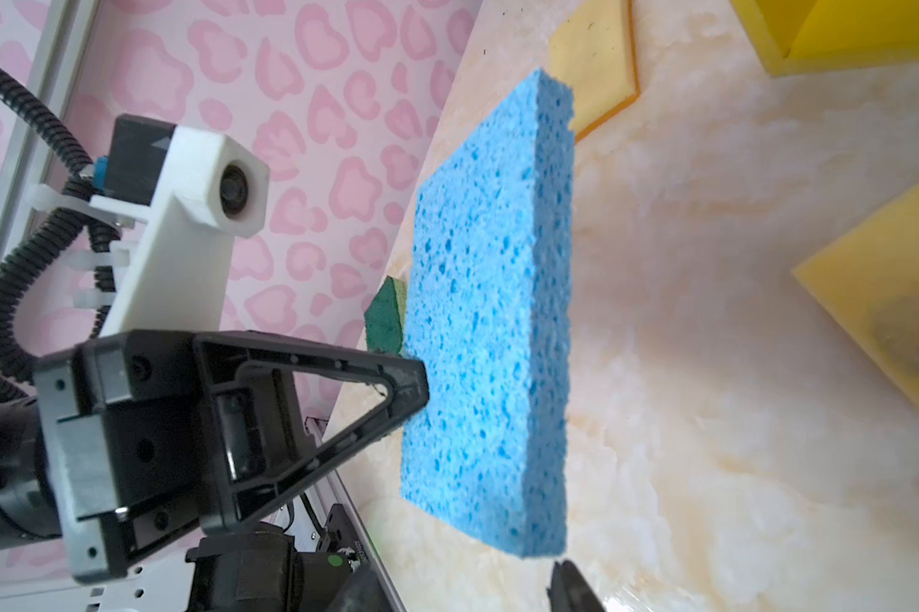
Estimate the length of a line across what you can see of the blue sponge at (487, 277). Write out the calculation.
Real size ~ 12.2 cm
Edge pixels: (483, 541), (491, 113)
Apparent size = sqrt((491 - 483)**2 + (541 - 113)**2) = 428 px
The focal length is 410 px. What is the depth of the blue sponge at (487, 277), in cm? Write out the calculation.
Depth = focal length * real size / apparent size = 410 * 12.2 / 428 = 11.7 cm
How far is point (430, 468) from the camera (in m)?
0.141
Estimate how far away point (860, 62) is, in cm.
19.6
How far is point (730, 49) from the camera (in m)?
0.257
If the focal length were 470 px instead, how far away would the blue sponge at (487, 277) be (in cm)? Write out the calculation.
Depth = focal length * real size / apparent size = 470 * 12.2 / 428 = 13.4 cm
